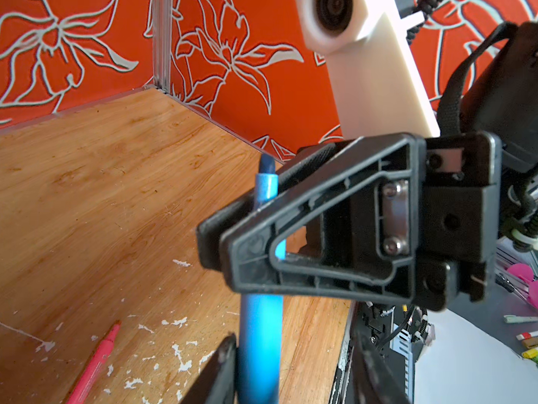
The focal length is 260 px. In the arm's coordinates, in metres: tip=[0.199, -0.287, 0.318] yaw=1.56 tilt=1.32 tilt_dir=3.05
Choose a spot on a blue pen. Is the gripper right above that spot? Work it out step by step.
Blue pen: pixel (261, 338)
Where the gripper would land: below the image
Error right in the image ≈ -0.013 m
Error up in the image ≈ -0.003 m
Image right, in the arm's axes = (cos(yaw), sin(yaw)) = (cos(1.56), sin(1.56)) = (0.011, 1.000)
Image up, in the arm's axes = (-sin(yaw), cos(yaw)) = (-1.000, 0.011)
Move = error right · image right + error up · image up = -0.013 · (0.011, 1.000) + (-0.003) · (-1.000, 0.011) = (0.003, -0.013) m
Target = tip + move = (0.199, -0.287) + (0.003, -0.013) = (0.202, -0.300) m
Distance to move = √(0.003² + (-0.013)²) = 0.013 m
Lined up (within 0.02 m)? 0.013 < 0.02, so yes
